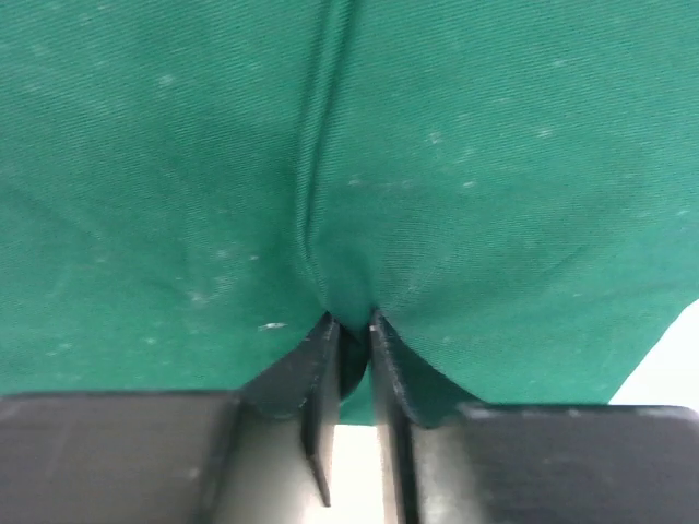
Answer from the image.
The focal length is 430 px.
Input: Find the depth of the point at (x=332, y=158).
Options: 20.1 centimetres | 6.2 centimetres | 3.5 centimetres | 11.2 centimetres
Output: 11.2 centimetres
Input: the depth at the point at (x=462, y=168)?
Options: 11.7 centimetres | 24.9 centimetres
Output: 11.7 centimetres
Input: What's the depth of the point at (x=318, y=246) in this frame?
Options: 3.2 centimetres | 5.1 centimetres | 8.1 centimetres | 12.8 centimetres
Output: 12.8 centimetres
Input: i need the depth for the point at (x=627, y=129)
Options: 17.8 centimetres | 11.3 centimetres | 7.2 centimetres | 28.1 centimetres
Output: 11.3 centimetres
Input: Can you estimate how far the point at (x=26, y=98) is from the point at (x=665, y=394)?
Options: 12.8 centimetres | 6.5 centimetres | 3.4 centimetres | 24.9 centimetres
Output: 24.9 centimetres
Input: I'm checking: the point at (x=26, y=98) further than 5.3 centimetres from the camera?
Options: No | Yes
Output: Yes
